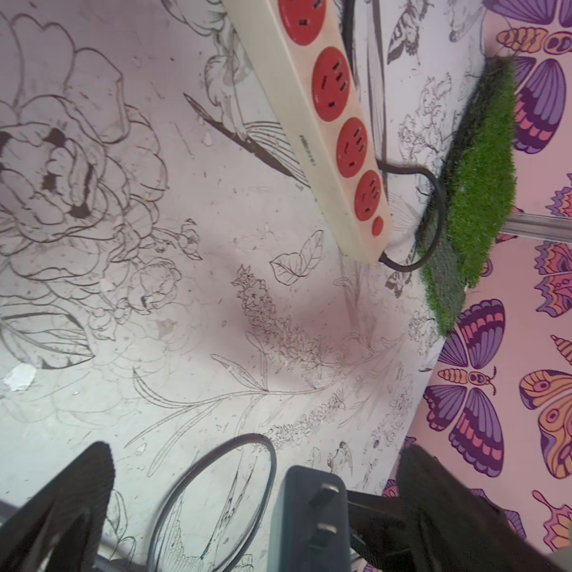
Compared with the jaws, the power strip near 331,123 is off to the right.
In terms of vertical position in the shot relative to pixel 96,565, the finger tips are further up.
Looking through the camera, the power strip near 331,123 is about 0.205 m away.
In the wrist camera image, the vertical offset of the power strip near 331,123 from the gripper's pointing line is 0.079 m up.
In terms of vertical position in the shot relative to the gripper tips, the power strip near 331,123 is further up.
